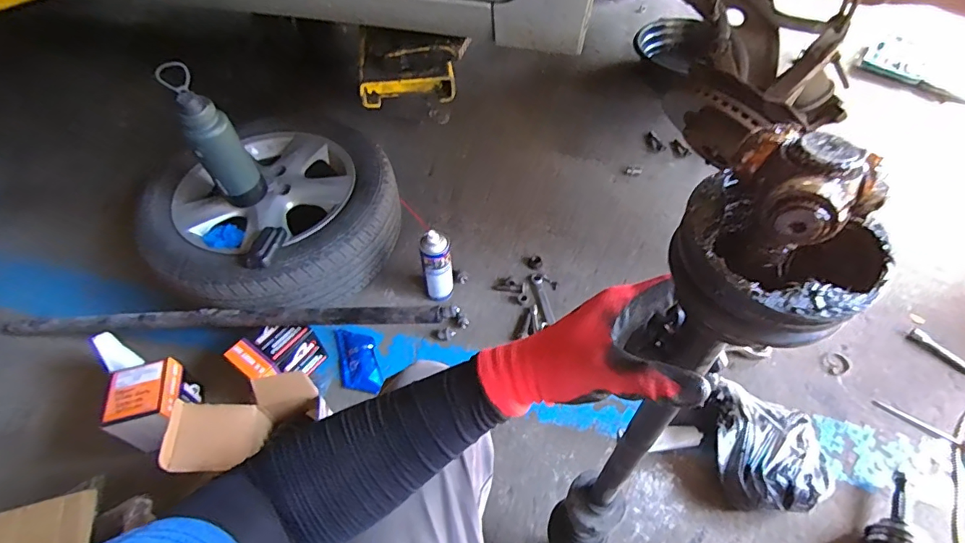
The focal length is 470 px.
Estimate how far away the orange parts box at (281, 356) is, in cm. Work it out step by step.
Opposite edges: (223, 357), (323, 348)
Real span ≈ 20.7 cm
Apparent span = √((323 - 223)² + (357 - 348)²) = 100 px
Distance = focal length · real span / apparent span = 470 · 20.7 / 100 = 97.3 cm
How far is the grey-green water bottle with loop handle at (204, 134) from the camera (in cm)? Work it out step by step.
Opposite edges: (164, 62), (254, 203)
Real span ≈ 35.1 cm
Apparent span = √((254 - 164)² + (203 - 62)²) = 167 px
Distance = focal length · real span / apparent span = 470 · 35.1 / 167 = 98.8 cm
